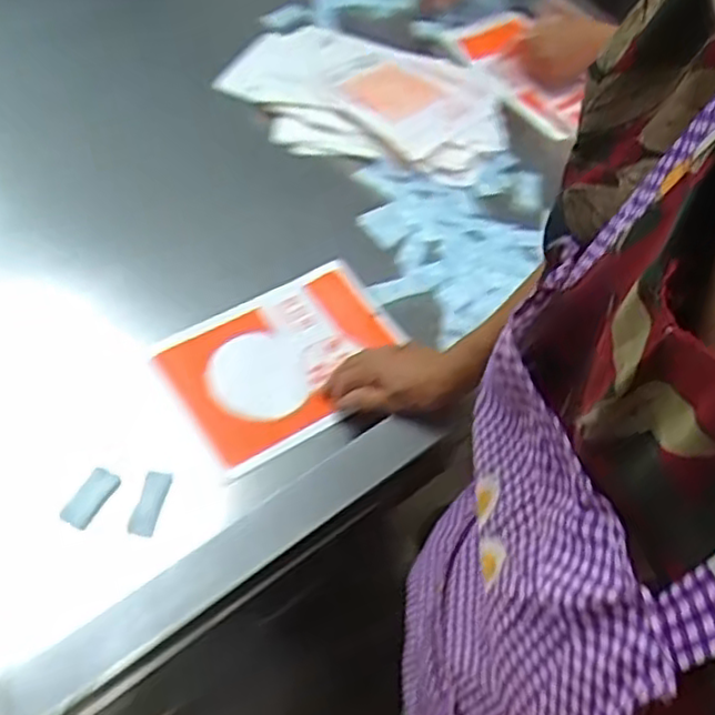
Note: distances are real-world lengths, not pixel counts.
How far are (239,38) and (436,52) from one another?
2.606 ft

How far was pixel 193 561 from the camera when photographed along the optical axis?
1.873 feet

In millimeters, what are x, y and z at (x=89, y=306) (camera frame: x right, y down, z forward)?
(-595, -112, 1679)

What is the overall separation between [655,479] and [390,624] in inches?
38.76

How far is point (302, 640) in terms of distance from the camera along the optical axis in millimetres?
1110

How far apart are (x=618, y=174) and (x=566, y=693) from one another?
0.21 meters

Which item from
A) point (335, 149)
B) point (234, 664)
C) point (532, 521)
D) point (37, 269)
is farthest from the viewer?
point (37, 269)

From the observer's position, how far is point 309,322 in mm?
800

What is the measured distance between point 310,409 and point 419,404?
0.13 m

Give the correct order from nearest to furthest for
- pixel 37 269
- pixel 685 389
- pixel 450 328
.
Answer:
pixel 685 389 → pixel 450 328 → pixel 37 269

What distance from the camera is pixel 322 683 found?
112.5cm

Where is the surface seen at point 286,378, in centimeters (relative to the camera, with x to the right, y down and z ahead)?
(-7.1, 2.1, 76.5)

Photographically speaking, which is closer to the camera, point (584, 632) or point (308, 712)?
point (584, 632)

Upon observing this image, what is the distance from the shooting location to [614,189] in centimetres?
32.6

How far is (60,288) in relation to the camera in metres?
1.61

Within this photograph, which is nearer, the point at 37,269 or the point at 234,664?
the point at 234,664

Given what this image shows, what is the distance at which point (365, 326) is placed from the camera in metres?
0.84

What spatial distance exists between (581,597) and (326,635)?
926 mm

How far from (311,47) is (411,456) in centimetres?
66.7

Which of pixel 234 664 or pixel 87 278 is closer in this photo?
pixel 234 664

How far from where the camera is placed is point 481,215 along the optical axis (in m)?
0.92

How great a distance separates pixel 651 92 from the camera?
0.31 meters

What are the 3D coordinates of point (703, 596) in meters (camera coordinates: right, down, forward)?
(0.100, 0.069, 0.219)
